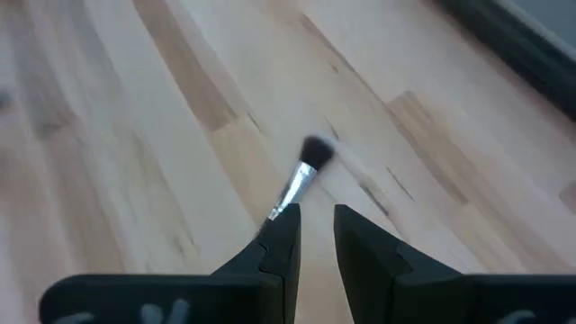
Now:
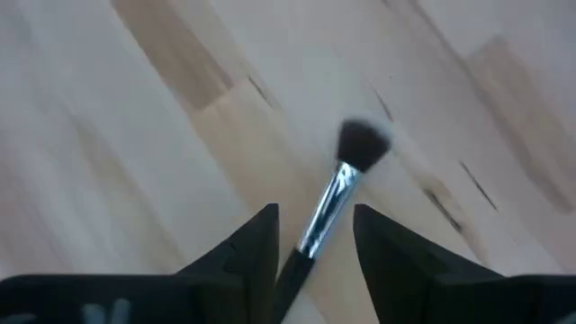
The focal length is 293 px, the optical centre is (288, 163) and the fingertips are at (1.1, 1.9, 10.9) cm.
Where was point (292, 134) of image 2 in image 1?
[272, 147]
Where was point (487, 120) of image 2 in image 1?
[403, 140]
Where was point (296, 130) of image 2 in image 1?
[275, 144]
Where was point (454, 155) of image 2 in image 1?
[382, 160]
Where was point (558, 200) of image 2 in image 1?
[457, 196]
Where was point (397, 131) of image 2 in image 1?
[341, 146]
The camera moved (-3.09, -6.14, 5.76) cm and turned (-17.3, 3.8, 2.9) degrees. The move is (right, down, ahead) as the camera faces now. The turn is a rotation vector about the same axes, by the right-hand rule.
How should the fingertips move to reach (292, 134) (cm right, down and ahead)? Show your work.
Match in image 1: (272, 147)
Lens distortion: small
With the camera's turn undone = (272, 147) rotated by (17.3, -3.8, -2.9) degrees = (247, 55)
Shift in y = 55 - 134 = -79 px
Pixels from centre = 55 - 163 = -108 px
Depth = (focal length · move down - pixels from centre · move ahead) / shift = (293 · (-6.14) - (-108) · 5.76) / (-79) = (-1799.02 - (-622.08)) / (-79) = -1176.94 / (-79) = 14.9 cm
Right of the camera = (x - centre x) · depth / focal length = (292 - 288) · 14.9 / 293 = 0.2 cm
Down from the camera = (y - centre y) · depth / focal length = (134 - 163) · 14.9 / 293 = -1.5 cm
Offset = (right, down, depth) - fingertips = (0.2, -1.5, 14.9) - (1.1, 1.9, 10.9) = (-0.9, -3.4, 4.0) cm
Between the fingers? no
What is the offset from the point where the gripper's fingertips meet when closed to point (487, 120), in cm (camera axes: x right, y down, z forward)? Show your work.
Match in image 1: (403, 140)
Lens distortion: small
With the camera's turn undone = (403, 140) rotated by (17.3, -3.8, -2.9) degrees = (385, 42)
Shift in x = 385 - 487 = -102 px
Pixels from centre = 385 - 288 = 97 px
Depth = (focal length · move right - pixels from centre · move ahead) / shift = (293 · (-3.09) - 97 · 5.76) / (-102) = (-905.37 - 558.72) / (-102) = -1464.09 / (-102) = 14.4 cm
Right of the camera = (x - centre x) · depth / focal length = (487 - 288) · 14.4 / 293 = 9.8 cm
Down from the camera = (y - centre y) · depth / focal length = (120 - 163) · 14.4 / 293 = -2.1 cm
Offset = (right, down, depth) - fingertips = (9.8, -2.1, 14.4) - (1.1, 1.9, 10.9) = (8.7, -4.0, 3.5) cm
Between the fingers? no
